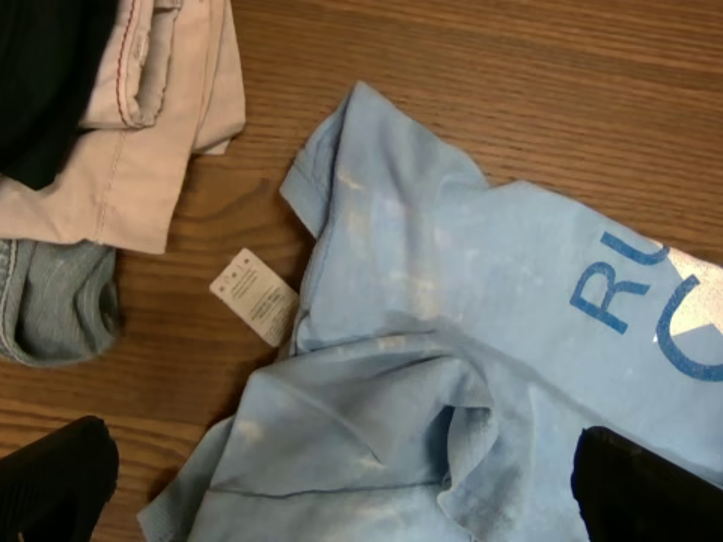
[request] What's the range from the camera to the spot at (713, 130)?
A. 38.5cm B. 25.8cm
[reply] B
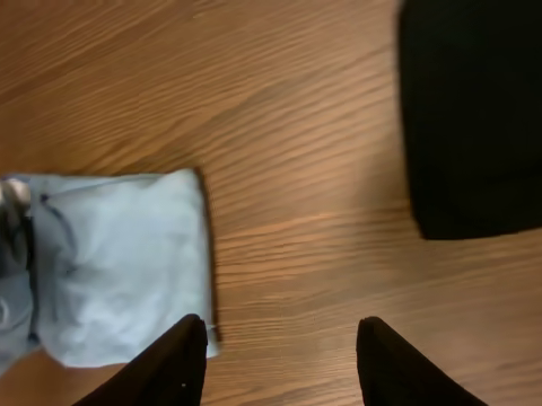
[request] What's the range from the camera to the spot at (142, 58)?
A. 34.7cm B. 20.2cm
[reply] A
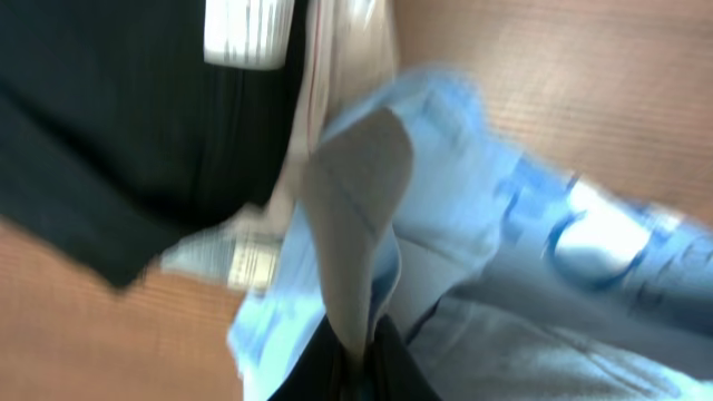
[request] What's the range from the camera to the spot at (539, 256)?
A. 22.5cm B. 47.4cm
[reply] A
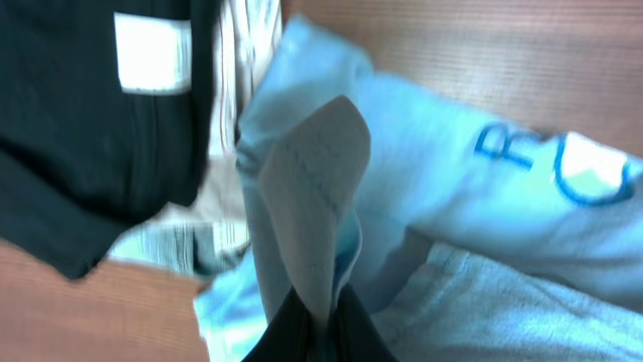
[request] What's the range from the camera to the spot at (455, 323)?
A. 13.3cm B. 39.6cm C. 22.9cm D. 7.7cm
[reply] C
